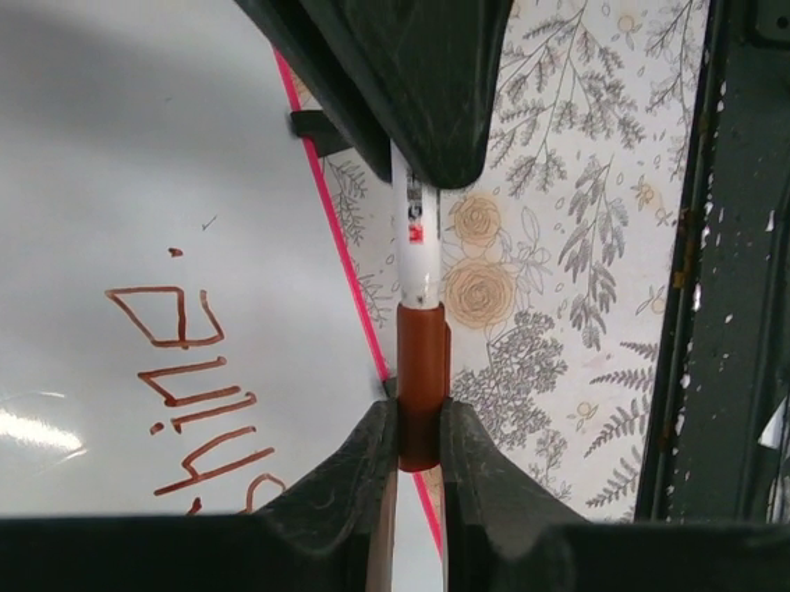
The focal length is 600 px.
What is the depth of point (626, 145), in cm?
33.9
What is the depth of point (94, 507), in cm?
21.4
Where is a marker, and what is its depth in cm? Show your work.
Location: (421, 351)
Edge pixels: (418, 179), (425, 469)
Size in pixels = √((425 - 418)² + (469 - 179)²) = 290 px
True size ≈ 6.6 cm
Distance from the camera = focal length · true size / size in pixels = 600 · 6.6 / 290 = 13.7 cm
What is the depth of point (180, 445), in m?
0.239
